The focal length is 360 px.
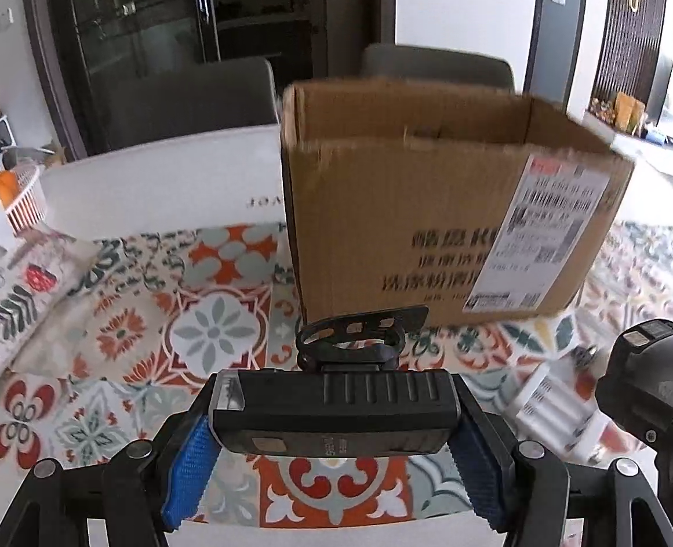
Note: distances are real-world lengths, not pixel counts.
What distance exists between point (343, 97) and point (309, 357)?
245 mm

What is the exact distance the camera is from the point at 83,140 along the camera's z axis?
4.597 ft

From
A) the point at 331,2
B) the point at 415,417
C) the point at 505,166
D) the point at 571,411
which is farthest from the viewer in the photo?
the point at 331,2

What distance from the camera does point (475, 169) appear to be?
0.173m

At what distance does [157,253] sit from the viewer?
1.165ft

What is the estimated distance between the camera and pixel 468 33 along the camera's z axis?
3.739 feet

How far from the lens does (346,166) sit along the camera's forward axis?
170 millimetres

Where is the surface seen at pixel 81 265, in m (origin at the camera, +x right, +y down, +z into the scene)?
(-0.278, -0.011, 0.317)

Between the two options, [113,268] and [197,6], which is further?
[197,6]

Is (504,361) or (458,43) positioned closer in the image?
(504,361)

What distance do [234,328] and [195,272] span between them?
85mm

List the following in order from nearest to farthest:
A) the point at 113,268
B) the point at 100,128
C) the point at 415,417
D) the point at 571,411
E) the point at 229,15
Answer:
the point at 415,417 → the point at 571,411 → the point at 113,268 → the point at 100,128 → the point at 229,15

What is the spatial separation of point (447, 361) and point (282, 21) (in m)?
3.321

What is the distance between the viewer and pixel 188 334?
0.277 metres

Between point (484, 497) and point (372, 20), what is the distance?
1593 mm

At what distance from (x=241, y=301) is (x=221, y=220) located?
13.3 cm

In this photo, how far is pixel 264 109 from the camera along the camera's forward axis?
61.7cm

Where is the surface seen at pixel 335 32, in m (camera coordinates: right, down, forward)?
(-0.004, -1.076, 1.330)

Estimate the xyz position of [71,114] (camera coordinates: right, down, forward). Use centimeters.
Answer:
(-130.4, -80.2, 126.7)

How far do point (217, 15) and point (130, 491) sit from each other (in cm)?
369.8

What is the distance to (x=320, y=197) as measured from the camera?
18.1cm

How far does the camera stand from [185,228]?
1.260 ft

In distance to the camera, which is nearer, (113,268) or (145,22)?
(113,268)
